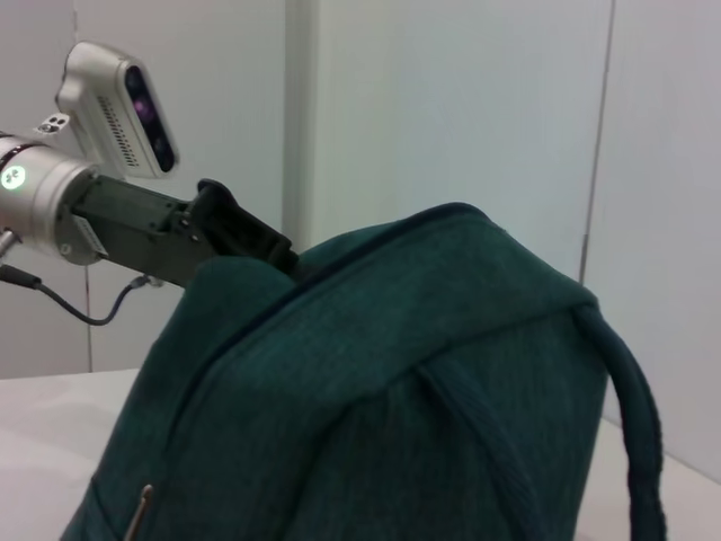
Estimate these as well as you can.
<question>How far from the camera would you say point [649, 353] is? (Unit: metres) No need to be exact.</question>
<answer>0.50 m</answer>
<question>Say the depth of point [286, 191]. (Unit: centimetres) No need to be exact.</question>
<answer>123 cm</answer>
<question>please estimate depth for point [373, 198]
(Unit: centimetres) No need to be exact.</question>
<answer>90 cm</answer>
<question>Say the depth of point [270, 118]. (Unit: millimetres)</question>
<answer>1183 mm</answer>
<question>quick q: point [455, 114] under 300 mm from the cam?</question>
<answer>no</answer>
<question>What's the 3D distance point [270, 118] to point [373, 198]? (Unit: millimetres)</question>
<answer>372 mm</answer>
